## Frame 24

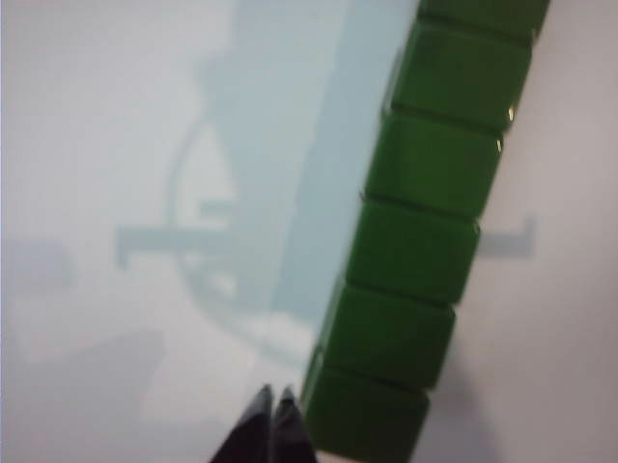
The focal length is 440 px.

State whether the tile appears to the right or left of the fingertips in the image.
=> right
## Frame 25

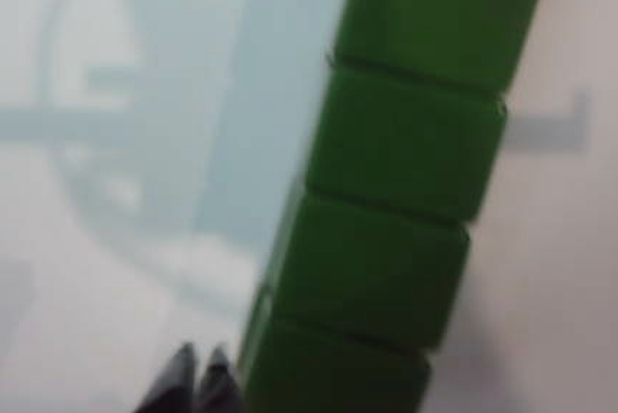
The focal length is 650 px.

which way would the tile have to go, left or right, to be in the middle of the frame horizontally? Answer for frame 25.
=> left
